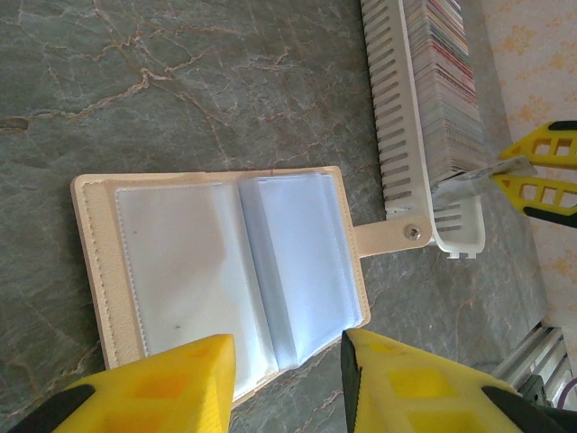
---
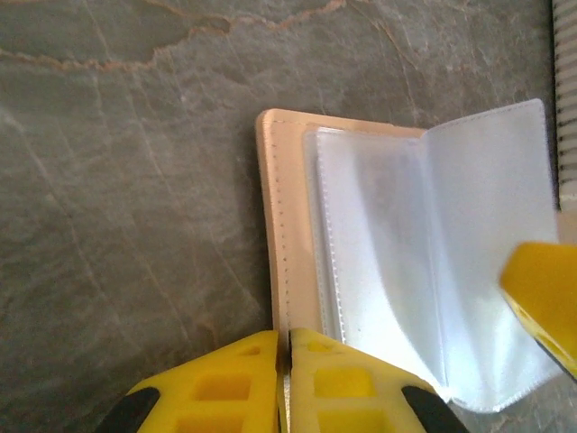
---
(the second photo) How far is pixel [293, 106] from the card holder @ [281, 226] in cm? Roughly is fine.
4cm
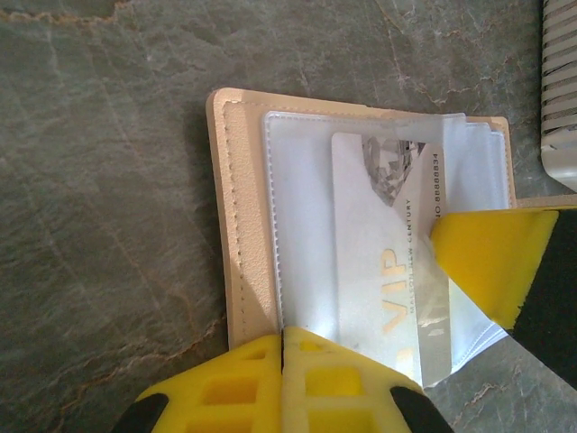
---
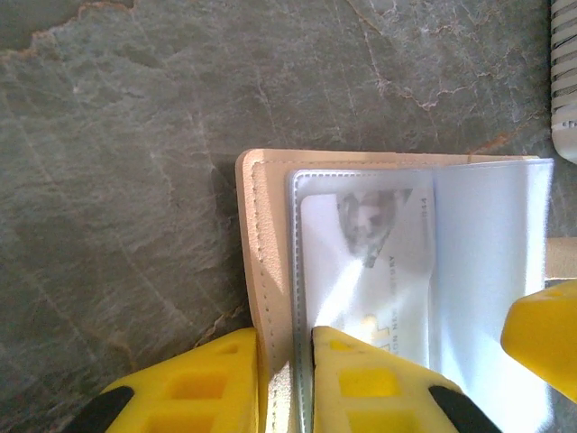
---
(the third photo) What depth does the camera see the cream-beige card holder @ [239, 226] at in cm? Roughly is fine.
9cm
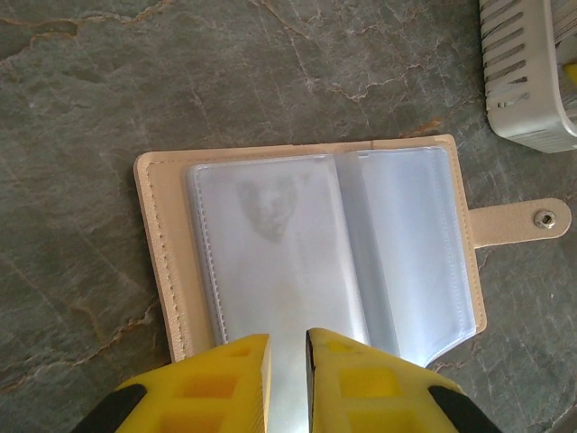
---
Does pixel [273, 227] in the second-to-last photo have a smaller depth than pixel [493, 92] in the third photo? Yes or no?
yes
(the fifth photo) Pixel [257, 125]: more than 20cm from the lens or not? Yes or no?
no
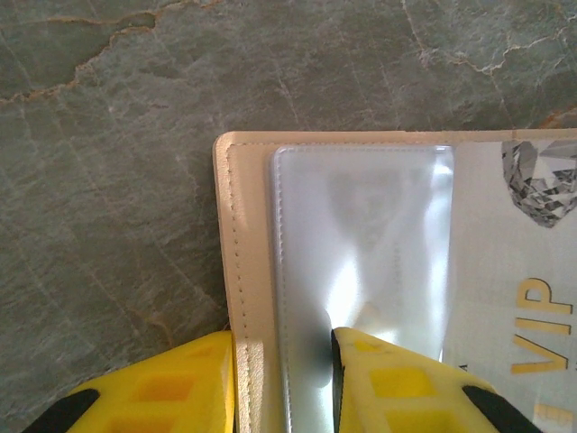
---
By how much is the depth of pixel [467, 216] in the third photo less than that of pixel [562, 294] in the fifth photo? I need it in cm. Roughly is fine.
14cm
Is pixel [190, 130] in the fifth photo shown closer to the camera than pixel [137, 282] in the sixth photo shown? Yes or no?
no
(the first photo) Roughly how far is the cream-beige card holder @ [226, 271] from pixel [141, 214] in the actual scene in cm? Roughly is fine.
5cm
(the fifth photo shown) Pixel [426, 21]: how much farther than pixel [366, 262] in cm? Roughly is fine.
6cm
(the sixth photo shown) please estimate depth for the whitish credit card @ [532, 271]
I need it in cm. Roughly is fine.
12cm
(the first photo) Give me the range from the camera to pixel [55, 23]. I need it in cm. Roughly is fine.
14cm
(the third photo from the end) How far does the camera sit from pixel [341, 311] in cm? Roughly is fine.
10cm
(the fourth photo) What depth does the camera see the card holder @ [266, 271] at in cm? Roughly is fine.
9cm
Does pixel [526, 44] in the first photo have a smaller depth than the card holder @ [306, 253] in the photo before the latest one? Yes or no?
no
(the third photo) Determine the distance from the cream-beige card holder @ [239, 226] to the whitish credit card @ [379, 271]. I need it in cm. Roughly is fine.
5cm
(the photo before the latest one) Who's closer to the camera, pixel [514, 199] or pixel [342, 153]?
pixel [342, 153]
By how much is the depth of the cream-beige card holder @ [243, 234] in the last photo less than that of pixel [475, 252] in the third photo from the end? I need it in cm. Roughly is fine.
4cm
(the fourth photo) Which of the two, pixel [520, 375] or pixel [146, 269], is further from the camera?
pixel [520, 375]
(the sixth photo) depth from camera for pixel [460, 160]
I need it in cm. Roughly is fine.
11cm
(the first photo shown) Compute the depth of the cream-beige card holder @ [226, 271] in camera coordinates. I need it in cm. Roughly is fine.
16cm
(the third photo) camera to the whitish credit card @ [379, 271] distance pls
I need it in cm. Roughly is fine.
11cm
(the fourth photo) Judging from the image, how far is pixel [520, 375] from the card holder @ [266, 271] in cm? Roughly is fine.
12cm
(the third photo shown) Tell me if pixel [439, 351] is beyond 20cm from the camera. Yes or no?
no
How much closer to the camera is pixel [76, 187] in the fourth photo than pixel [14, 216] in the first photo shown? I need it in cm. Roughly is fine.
4cm
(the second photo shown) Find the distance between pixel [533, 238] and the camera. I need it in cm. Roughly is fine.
11cm
